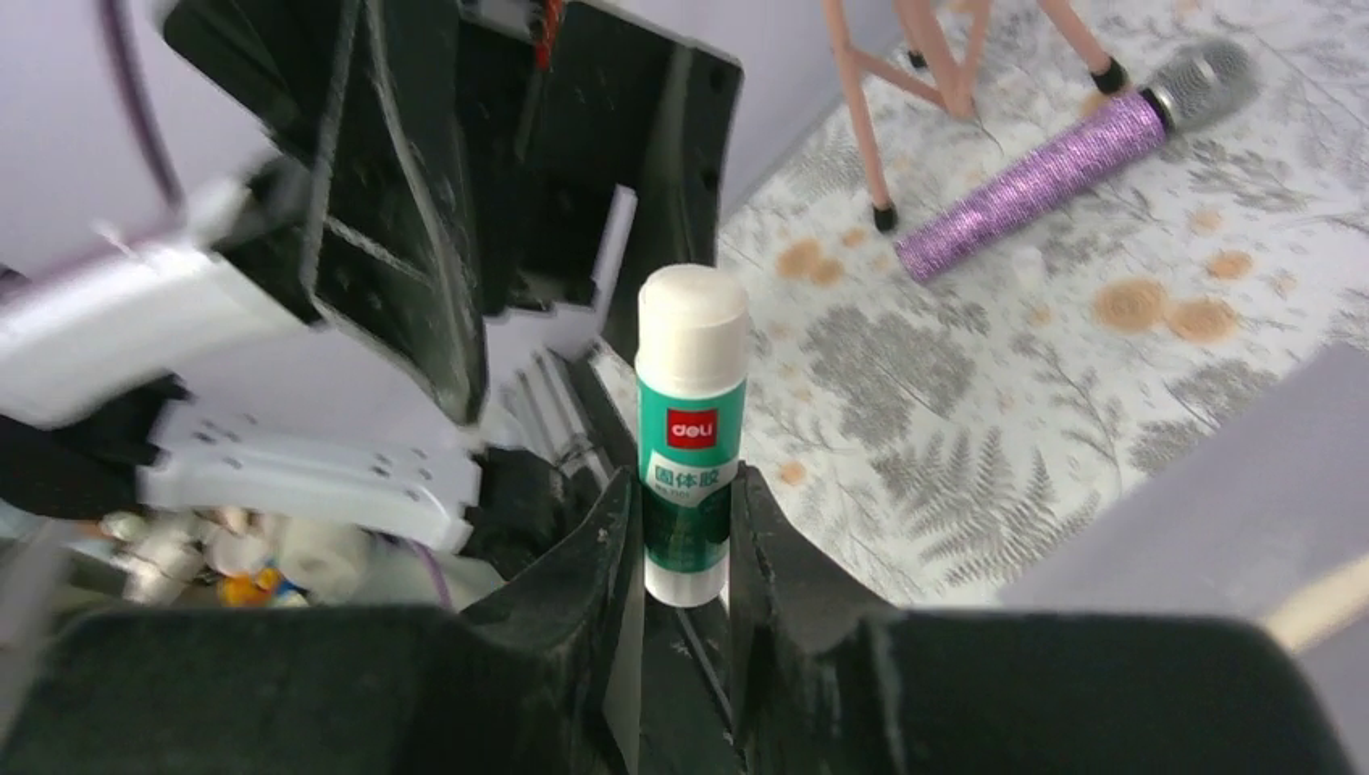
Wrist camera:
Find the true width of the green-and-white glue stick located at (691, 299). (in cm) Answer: Looks like 1.8 centimeters.
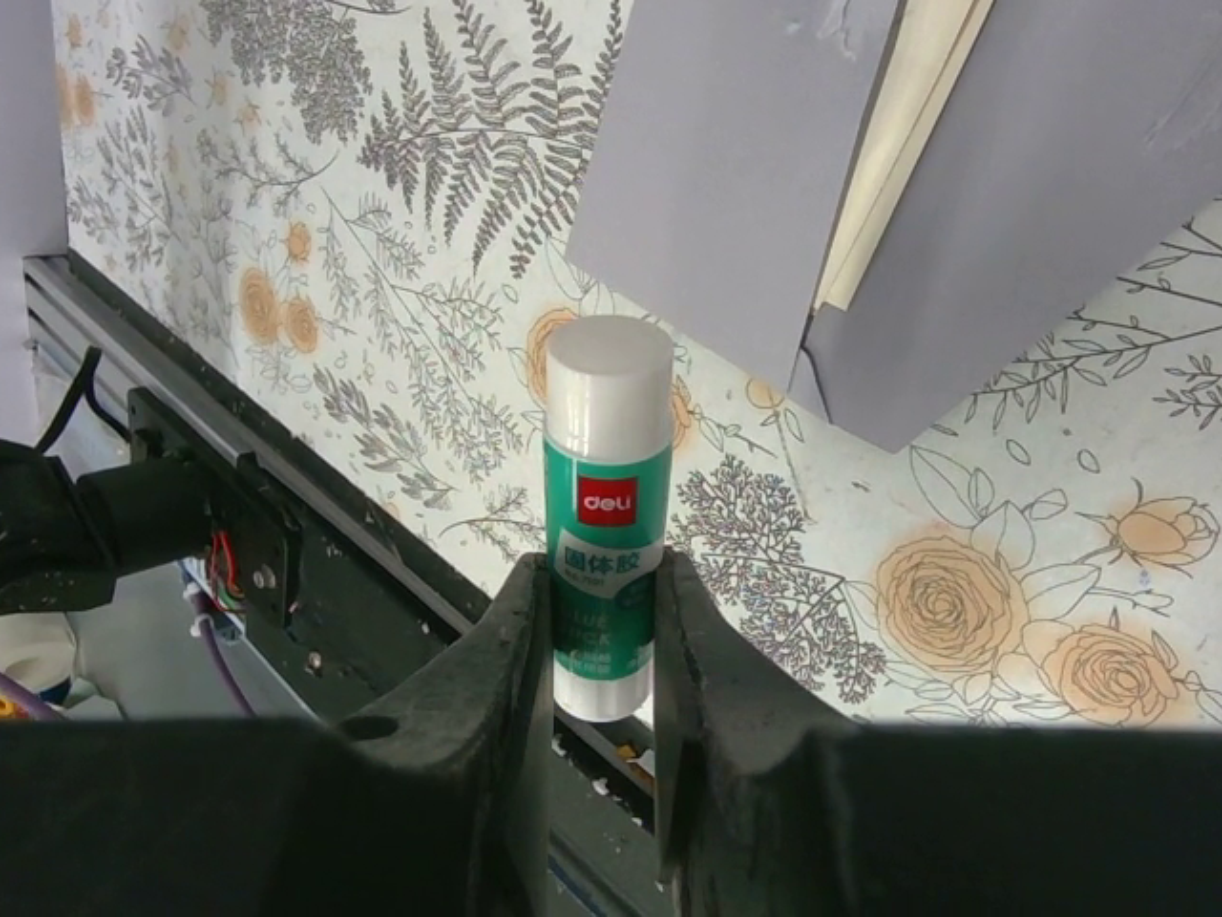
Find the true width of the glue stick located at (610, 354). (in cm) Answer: Looks like 1.8 centimeters.
